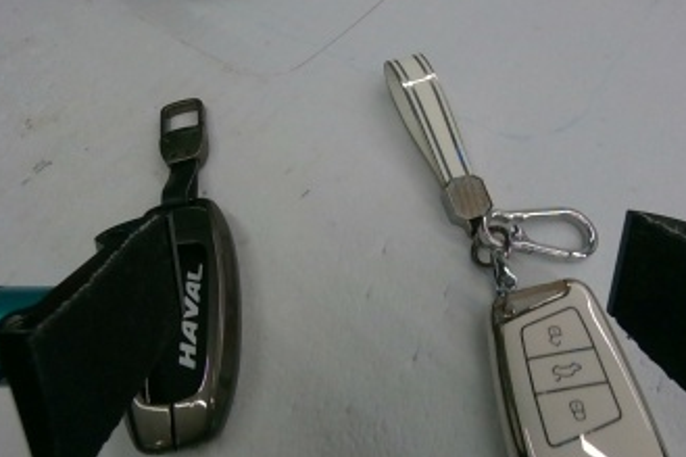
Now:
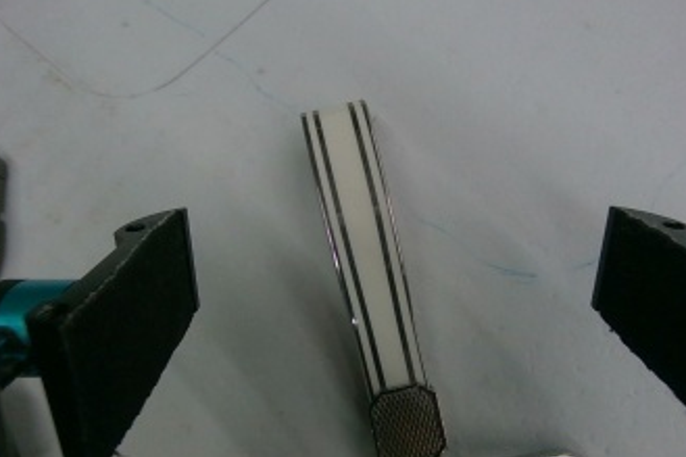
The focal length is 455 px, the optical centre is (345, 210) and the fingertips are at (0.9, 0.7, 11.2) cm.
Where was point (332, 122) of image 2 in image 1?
[405, 62]
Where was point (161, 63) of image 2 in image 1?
[291, 59]
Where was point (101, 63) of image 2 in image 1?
[255, 61]
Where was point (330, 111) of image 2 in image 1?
[403, 59]
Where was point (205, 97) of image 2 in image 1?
[320, 72]
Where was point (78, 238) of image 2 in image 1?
[253, 140]
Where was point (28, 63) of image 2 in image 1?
[211, 64]
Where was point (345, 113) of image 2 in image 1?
[412, 58]
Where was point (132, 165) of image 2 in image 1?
[281, 105]
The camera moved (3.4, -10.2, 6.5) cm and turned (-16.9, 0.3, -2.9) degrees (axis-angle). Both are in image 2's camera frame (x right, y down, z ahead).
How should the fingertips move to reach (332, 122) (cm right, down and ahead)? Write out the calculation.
Match in image 1: (405, 62)
Lens distortion: small
Without the rotation = (405, 62) rotated by (16.9, -0.3, 2.9) degrees = (424, -103)
Parallax in y = -103 - 122 = -225 px
Pixels from centre = -103 - 210 = -313 px
Depth = (focal length × move down - pixels from centre × move ahead) / parallax = (455 × (-10.2) - (-313) × 6.5) / (-225) = (-4641 - (-2034.5)) / (-225) = -2606.5 / (-225) = 11.6 cm
Right of the camera = (x - centre x) × depth / focal length = (332 - 345) × 11.6 / 455 = -0.3 cm
Down from the camera = (y - centre y) × depth / focal length = (122 - 210) × 11.6 / 455 = -2.2 cm
Offset = (right, down, depth) - fingertips = (-0.3, -2.2, 11.6) - (0.9, 0.7, 11.2) = (-1.2, -2.9, 0.4) cm
Between the fingers? no
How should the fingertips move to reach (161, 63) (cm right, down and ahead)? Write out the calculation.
Match in image 1: (291, 59)
Lens distortion: small
Without the rotation = (291, 59) rotated by (16.9, -0.3, 2.9) degrees = (292, -115)
Parallax in y = -115 - 63 = -178 px
Pixels from centre = -115 - 210 = -325 px
Depth = (focal length × move down - pixels from centre × move ahead) / parallax = (455 × (-10.2) - (-325) × 6.5) / (-178) = (-4641 - (-2112.5)) / (-178) = -2528.5 / (-178) = 14.2 cm
Right of the camera = (x - centre x) × depth / focal length = (161 - 345) × 14.2 / 455 = -5.7 cm
Down from the camera = (y - centre y) × depth / focal length = (63 - 210) × 14.2 / 455 = -4.6 cm
Offset = (right, down, depth) - fingertips = (-5.7, -4.6, 14.2) - (0.9, 0.7, 11.2) = (-6.6, -5.3, 3.0) cm
Between the fingers? no
